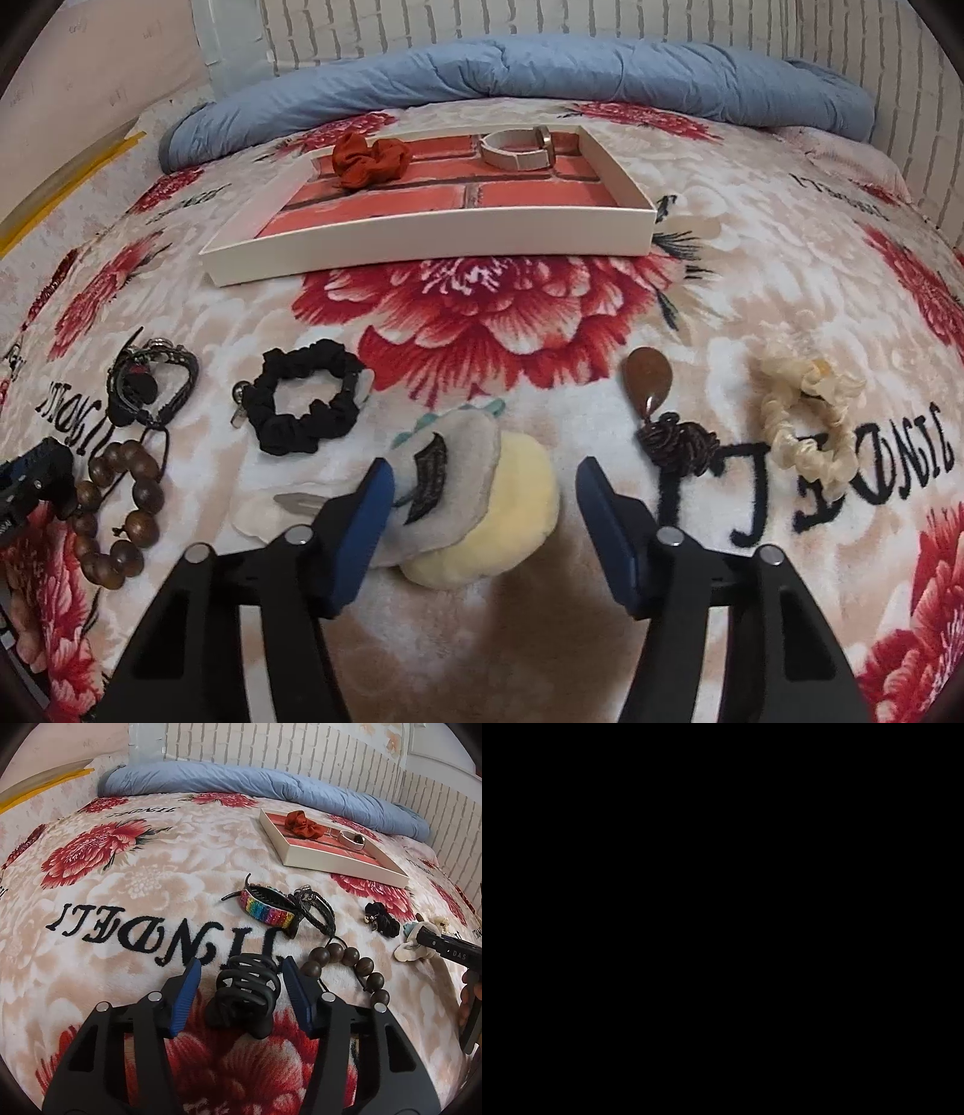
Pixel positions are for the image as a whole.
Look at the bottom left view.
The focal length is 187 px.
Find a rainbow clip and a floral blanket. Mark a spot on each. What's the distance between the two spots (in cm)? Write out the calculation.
Rainbow clip: at (266, 908), depth: about 17.4 cm
Floral blanket: at (120, 891), depth: about 18.8 cm
Difference in the image plane: about 17.0 cm
Depth difference = 18.8 - 17.4 = 1.4 cm
Straight-line distance = sqrt(difference in the image plane^2 + depth difference^2) = sqrt(17.0^2 + 1.4^2) = 17.1 cm
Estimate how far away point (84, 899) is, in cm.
17.0
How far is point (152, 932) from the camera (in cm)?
15.7
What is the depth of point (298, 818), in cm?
36.3
